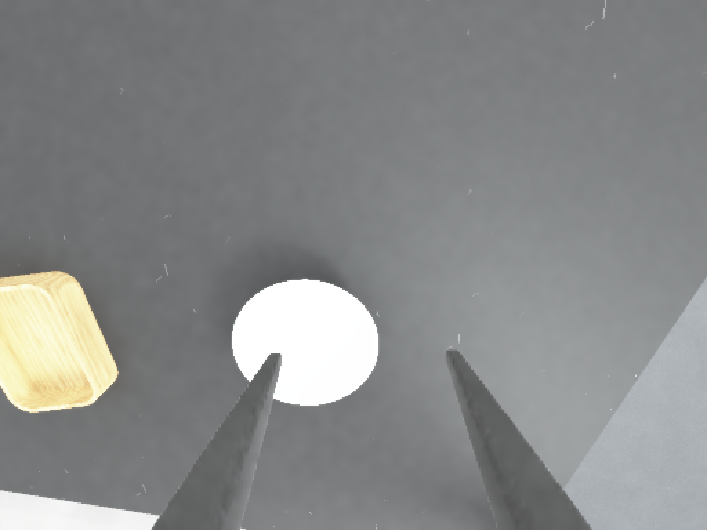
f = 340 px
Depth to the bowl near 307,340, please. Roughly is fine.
roughly 0.32 metres
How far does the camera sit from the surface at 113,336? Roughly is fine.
roughly 0.32 metres
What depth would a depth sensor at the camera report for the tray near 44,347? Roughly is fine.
roughly 0.32 metres
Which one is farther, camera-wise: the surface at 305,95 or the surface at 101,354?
the surface at 101,354
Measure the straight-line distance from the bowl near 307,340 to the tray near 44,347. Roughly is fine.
roughly 0.25 metres
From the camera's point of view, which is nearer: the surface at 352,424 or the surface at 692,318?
the surface at 352,424
